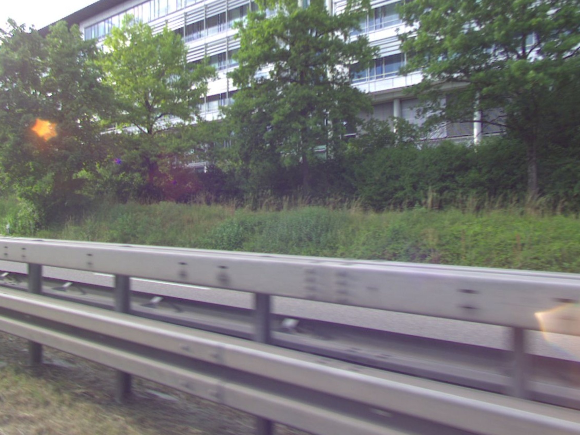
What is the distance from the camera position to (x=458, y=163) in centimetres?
2205

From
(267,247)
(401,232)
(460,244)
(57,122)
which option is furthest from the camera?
(57,122)

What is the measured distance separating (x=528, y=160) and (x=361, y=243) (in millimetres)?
8140

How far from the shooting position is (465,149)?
22.2 meters

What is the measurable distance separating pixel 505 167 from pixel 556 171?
175 centimetres

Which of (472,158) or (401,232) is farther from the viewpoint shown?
(472,158)

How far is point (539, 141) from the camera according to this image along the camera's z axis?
20.1 meters

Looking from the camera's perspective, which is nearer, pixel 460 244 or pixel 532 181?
pixel 460 244

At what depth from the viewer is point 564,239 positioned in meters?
14.3

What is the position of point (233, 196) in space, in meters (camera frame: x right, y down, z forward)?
(-3.70, -1.34, 33.24)

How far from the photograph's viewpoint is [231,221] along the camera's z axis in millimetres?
20455

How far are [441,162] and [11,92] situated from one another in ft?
69.3

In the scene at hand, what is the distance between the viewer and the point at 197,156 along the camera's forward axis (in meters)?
37.2

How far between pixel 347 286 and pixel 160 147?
2131cm

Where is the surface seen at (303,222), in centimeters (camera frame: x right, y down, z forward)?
(43, 16, 1866)

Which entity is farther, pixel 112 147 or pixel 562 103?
pixel 112 147

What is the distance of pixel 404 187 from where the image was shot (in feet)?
76.0

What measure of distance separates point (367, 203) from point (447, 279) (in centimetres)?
963

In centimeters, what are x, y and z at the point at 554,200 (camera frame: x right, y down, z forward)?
(978, -65, 2055)

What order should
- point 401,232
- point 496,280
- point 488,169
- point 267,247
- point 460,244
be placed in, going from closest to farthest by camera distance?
point 496,280
point 460,244
point 401,232
point 267,247
point 488,169

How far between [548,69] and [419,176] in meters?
7.50

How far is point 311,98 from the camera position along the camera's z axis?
77.4 feet

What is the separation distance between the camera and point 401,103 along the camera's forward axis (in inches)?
1432
